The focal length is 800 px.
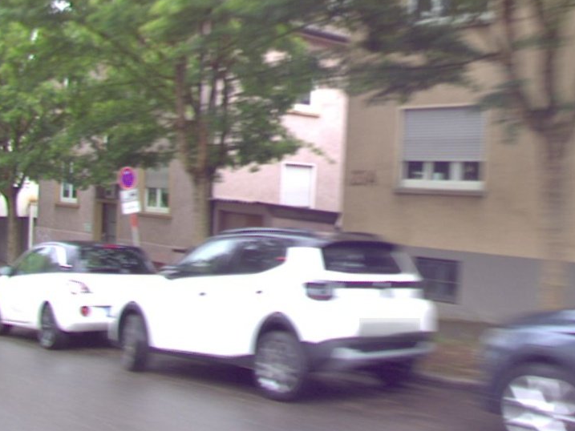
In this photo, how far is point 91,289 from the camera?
36.7ft

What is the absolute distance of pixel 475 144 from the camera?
13.7m

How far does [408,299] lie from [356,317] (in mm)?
809

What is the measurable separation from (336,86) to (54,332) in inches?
191

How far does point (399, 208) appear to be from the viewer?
14970 millimetres

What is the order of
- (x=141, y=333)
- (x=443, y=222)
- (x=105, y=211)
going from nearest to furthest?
1. (x=141, y=333)
2. (x=443, y=222)
3. (x=105, y=211)

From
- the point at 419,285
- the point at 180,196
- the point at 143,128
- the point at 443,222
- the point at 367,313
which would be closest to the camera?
the point at 367,313

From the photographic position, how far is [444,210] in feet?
46.4

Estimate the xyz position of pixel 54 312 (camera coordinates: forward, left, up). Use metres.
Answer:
(11.00, 2.98, -1.24)

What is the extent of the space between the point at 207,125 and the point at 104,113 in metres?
4.80

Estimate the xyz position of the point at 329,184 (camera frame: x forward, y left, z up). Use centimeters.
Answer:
(2388, -129, 88)

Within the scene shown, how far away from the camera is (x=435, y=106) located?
14.4 meters

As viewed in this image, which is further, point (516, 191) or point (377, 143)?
point (377, 143)

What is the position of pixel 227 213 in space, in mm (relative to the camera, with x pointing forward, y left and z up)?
(21225, 1478, 58)

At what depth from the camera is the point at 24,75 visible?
1623 centimetres

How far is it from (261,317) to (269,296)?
0.27m

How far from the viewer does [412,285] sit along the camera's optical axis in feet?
25.5

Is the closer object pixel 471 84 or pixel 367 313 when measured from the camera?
pixel 367 313

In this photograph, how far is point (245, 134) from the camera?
1609cm

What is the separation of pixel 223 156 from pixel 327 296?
1015cm

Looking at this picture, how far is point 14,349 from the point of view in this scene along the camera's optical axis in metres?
11.5

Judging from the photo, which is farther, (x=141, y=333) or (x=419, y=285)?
(x=141, y=333)

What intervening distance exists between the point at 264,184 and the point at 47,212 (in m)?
10.6
